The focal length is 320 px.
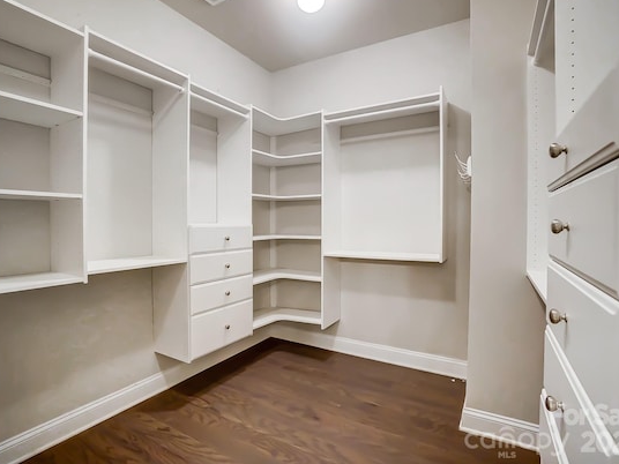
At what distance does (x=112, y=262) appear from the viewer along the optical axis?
5.87ft

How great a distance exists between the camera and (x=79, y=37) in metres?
1.47

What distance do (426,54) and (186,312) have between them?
2.73m

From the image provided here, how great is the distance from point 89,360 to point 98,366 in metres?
0.07

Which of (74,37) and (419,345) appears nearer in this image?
(74,37)

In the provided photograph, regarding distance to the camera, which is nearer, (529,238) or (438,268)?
(529,238)

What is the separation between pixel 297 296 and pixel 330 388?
1061 millimetres

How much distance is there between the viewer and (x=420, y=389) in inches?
92.3

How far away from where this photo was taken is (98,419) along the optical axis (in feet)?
6.10

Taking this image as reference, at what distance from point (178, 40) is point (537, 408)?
3.26 m

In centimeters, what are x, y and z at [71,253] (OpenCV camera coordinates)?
(-119, 11, 154)

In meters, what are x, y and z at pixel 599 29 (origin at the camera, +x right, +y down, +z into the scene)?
(0.57, -0.40, 0.64)

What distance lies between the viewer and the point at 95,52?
1605 millimetres

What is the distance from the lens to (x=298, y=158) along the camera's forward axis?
2921 millimetres

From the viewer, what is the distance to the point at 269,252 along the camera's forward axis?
328 cm

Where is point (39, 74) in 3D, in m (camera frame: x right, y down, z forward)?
(-1.41, -0.83, 1.60)

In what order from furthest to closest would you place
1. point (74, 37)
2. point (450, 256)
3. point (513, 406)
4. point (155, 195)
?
point (450, 256) → point (155, 195) → point (513, 406) → point (74, 37)

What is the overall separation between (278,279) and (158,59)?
2.19m

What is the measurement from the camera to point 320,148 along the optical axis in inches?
121

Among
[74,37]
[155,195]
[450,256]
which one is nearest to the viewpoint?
[74,37]

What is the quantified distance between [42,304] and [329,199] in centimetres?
210

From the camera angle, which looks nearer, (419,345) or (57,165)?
(57,165)

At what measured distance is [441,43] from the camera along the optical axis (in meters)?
2.57
